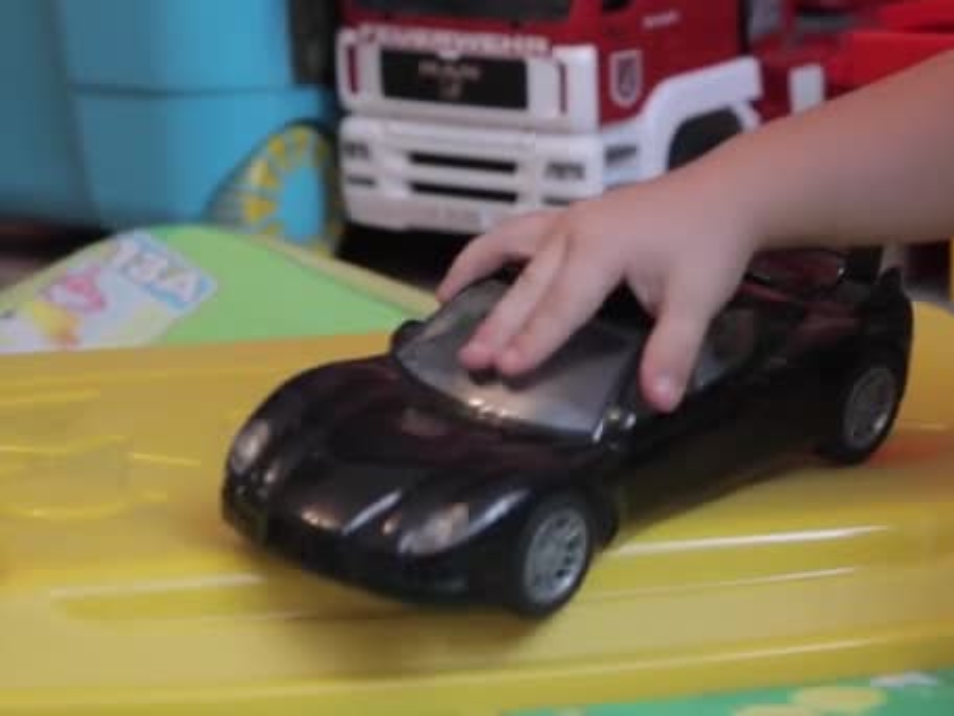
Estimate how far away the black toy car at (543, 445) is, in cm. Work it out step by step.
Edges: (298, 563), (895, 271)
Actual span ~ 20.5 cm
Span in pixels = sqrt((895 - 298)**2 + (563 - 271)**2) = 665 px
Focal length ~ 3090 px
Depth = focal length * actual span / span in pixels = 3090 * 20.5 / 665 = 95.3 cm
